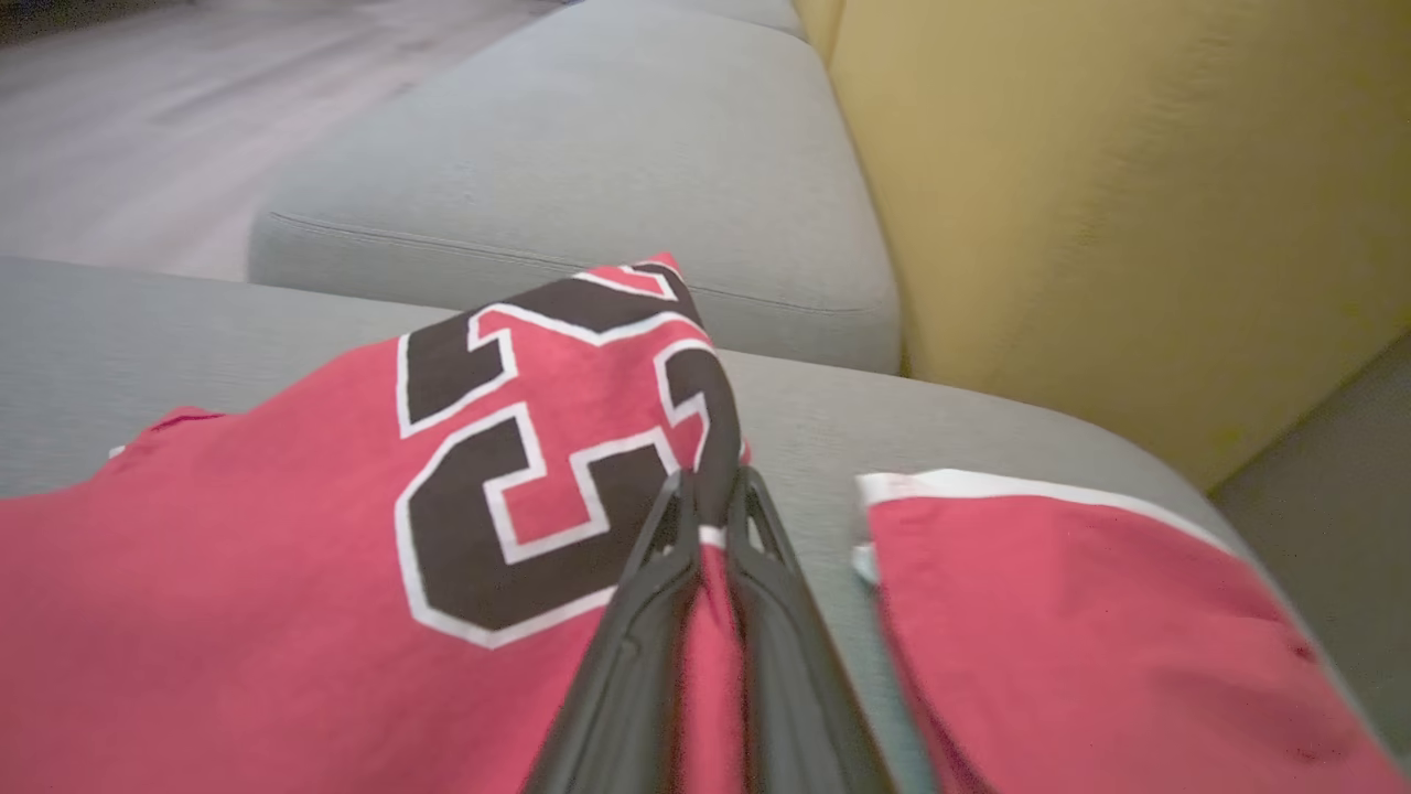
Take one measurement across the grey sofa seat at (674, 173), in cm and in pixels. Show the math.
True size ≈ 48.9 cm
Edge pixels: (346, 126), (869, 201)
Size in pixels = √((869 − 346)² + (201 − 126)²) = 528 px
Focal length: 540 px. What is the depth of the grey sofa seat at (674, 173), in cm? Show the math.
Distance = focal length × true size / size in pixels = 540 × 48.9 / 528 = 50.0 cm
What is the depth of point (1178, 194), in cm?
30.8
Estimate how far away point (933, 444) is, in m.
0.268
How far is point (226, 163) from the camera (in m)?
1.094
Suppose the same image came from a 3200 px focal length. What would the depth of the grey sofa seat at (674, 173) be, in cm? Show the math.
Distance = focal length × true size / size in pixels = 3200 × 48.9 / 528 = 296.4 cm
